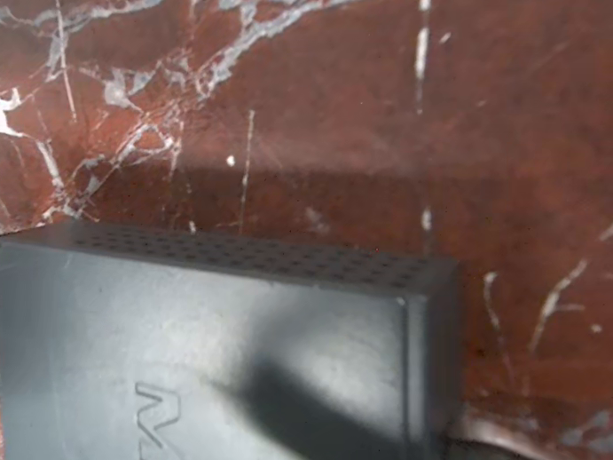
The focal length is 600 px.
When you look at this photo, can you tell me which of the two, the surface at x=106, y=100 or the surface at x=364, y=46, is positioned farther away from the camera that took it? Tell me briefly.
That would be the surface at x=106, y=100.

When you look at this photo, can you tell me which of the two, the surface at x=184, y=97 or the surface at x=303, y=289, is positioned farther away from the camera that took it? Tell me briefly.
That would be the surface at x=184, y=97.

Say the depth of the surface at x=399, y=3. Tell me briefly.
Maybe 111 mm.

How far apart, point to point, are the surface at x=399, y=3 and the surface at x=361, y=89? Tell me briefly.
The distance is about 16 mm.

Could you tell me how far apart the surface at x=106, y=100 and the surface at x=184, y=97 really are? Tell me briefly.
They're about 24 mm apart.

